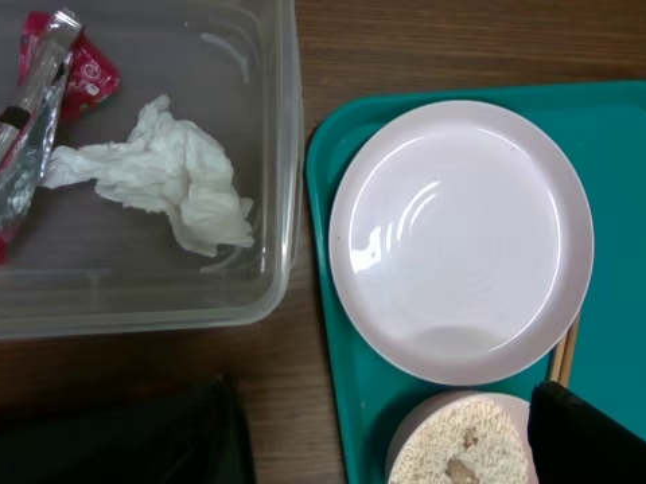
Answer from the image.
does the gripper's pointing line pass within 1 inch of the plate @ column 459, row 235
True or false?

false

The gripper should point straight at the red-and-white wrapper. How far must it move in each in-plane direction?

left: 6.7 inches, then up: 1.3 inches

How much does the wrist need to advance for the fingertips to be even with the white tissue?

5.8 inches

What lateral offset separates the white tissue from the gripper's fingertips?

left: 4.3 inches

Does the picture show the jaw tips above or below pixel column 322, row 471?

above

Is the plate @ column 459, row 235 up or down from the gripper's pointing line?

down

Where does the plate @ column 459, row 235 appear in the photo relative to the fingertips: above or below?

above

